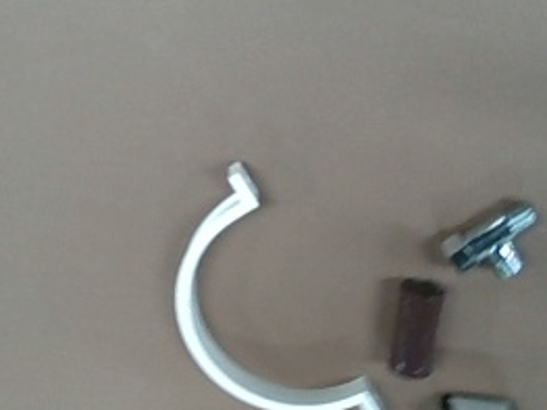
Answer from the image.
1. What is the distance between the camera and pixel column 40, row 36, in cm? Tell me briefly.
Pixel column 40, row 36 has a depth from the camera of 50.6 centimeters.
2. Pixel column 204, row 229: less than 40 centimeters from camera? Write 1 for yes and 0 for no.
0
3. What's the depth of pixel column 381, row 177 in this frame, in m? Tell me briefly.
The range from the camera to pixel column 381, row 177 is 0.520 meters.
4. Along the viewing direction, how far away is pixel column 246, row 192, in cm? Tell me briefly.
In camera coordinates, pixel column 246, row 192 has a depth of 50.8 centimeters.
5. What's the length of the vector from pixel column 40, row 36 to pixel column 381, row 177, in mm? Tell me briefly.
Between pixel column 40, row 36 and pixel column 381, row 177, the distance is 233 millimeters.
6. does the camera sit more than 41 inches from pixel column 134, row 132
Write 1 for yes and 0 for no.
0
